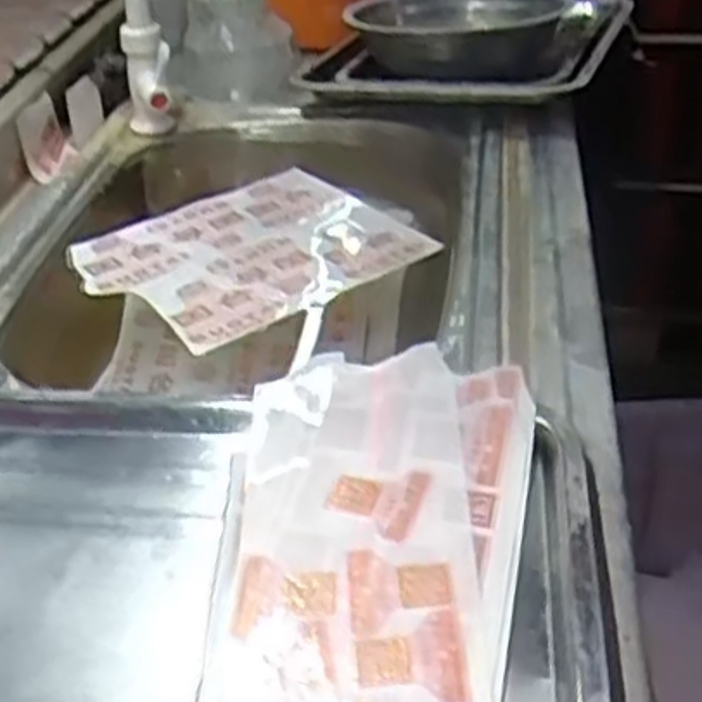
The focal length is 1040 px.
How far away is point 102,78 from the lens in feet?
3.17

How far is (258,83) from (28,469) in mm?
528

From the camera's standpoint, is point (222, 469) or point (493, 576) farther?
point (222, 469)

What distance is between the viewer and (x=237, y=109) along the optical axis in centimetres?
98.7

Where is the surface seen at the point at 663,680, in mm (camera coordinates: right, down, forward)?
(371, 392, 1245)

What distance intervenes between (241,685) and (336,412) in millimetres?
166

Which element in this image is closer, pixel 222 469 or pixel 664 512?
pixel 222 469

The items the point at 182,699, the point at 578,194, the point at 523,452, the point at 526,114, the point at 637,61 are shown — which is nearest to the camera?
the point at 182,699

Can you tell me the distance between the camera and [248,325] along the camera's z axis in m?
0.69

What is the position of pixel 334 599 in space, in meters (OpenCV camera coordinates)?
(-0.007, 0.108, 0.452)

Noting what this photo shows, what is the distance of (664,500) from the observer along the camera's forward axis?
1331mm

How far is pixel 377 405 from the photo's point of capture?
21.27 inches

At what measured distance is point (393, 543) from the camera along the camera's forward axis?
1.558ft

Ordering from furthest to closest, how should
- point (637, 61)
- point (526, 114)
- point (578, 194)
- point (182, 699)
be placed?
point (637, 61)
point (526, 114)
point (578, 194)
point (182, 699)

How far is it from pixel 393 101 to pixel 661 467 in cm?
64.4

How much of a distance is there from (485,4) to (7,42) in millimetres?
501

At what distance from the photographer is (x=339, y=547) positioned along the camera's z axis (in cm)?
47.8

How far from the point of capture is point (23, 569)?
48.0cm

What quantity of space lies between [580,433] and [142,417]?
23.0 cm

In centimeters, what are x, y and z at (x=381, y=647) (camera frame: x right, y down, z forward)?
(1.2, 12.1, 42.7)

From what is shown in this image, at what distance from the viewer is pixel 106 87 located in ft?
3.18

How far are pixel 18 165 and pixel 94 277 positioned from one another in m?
0.24

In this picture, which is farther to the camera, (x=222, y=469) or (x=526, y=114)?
(x=526, y=114)
